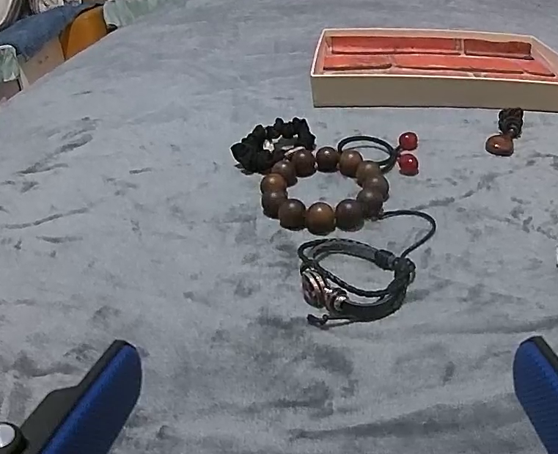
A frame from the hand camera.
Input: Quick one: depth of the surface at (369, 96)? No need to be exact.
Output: Maybe 454 millimeters.
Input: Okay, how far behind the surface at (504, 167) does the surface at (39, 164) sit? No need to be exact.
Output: That's about 93 millimeters.
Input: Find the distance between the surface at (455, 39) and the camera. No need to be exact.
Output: Estimated at 617 millimeters.
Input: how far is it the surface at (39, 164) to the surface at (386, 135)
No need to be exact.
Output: The distance is about 357 millimeters.
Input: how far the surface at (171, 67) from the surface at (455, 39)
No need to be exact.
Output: 442 millimeters or so.
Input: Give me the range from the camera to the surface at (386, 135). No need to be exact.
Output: 406 millimeters or so.
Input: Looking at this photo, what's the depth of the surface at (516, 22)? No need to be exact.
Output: The camera is 795 millimeters from the surface at (516, 22).
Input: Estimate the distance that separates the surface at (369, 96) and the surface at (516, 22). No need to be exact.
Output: Close to 608 millimeters.
